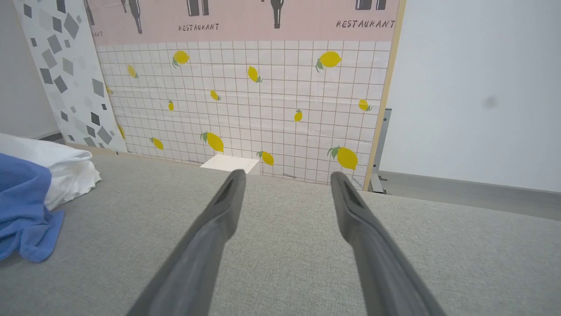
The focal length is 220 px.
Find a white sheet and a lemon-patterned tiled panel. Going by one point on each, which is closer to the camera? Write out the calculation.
White sheet: at (230, 163), depth ≈ 94.7 cm
Lemon-patterned tiled panel: at (262, 88), depth ≈ 83.3 cm
Compare the depths: 83.3 < 94.7
Answer: lemon-patterned tiled panel
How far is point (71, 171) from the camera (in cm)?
32.9
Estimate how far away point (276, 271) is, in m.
0.218
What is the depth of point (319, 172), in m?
0.912
